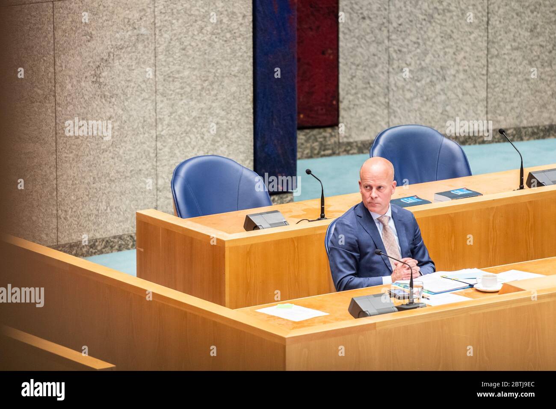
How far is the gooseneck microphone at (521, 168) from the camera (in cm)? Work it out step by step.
Opposite edges: (503, 128), (523, 189)
True size parallel to the image plane: about 38.0 cm
Size in pixels = sqrt((523 - 503)^2 + (189 - 128)^2) = 64 px
Focal length: about 1890 px
Distance from the camera = focal length * true size / size in pixels = 1890 * 38.0 / 64 = 1122.2 cm
